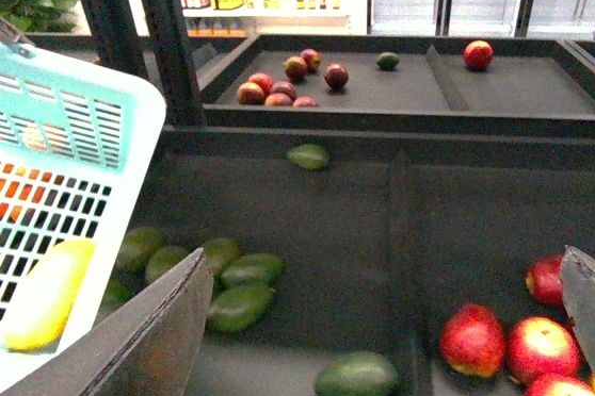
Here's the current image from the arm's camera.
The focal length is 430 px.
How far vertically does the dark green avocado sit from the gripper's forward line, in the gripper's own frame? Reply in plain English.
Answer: It's 380mm down.
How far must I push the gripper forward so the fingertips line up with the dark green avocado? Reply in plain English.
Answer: The dark green avocado: 216mm.
